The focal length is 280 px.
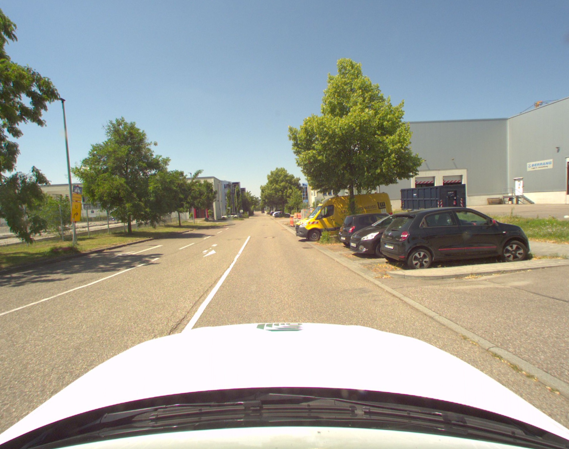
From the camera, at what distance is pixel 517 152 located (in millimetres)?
36773

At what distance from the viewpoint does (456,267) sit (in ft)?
22.3

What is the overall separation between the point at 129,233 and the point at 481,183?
4248 cm

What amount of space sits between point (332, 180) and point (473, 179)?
32.8 m

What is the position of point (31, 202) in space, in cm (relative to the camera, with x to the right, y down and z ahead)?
(-955, -82, 1025)

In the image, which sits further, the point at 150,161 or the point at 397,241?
the point at 150,161

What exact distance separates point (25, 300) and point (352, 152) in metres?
13.4

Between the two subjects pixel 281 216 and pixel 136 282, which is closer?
pixel 136 282

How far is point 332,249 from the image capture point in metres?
12.5

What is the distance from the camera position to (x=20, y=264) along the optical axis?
407 inches

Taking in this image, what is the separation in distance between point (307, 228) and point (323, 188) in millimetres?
2592

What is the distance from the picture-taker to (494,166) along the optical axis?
3781 centimetres

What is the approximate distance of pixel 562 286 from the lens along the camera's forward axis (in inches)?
201

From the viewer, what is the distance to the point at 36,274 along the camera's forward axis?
903 centimetres

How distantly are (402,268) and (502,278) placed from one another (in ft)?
6.94

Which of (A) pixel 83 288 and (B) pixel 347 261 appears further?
(B) pixel 347 261

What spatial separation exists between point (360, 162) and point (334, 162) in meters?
1.18

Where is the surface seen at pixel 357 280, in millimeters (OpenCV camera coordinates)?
(1740, 1321, 6862)

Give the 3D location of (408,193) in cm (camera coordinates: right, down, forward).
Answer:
(1323, -330, 3050)

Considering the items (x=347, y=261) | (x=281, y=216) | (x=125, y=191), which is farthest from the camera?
(x=281, y=216)

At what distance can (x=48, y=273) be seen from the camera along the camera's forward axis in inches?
359

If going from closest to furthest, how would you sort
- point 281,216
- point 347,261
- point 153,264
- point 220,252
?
point 347,261 < point 153,264 < point 220,252 < point 281,216

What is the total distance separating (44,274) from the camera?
28.9 feet
